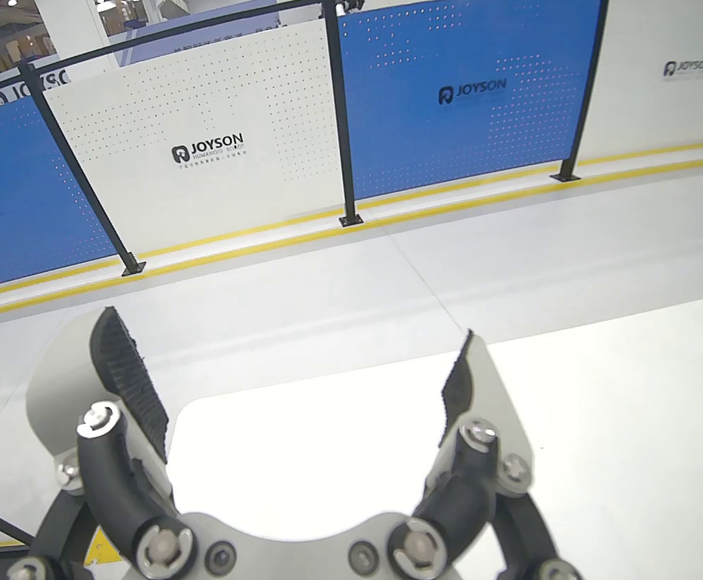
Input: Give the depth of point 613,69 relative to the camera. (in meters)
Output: approximately 2.087 m
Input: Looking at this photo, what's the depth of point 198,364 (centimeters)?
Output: approximately 134.1 cm
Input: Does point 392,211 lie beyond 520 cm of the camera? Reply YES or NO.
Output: NO
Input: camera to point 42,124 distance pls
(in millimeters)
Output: approximately 1492 mm
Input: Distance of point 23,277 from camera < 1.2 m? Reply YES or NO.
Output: NO
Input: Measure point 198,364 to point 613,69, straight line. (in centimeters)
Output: approximately 275.9 cm
